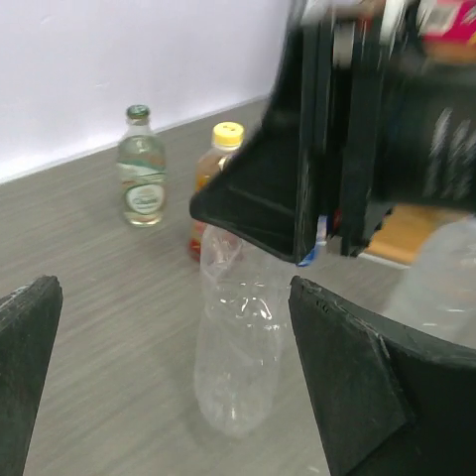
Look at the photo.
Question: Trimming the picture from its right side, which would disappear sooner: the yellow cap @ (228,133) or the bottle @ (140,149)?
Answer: the yellow cap

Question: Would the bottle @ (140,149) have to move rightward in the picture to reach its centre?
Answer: yes

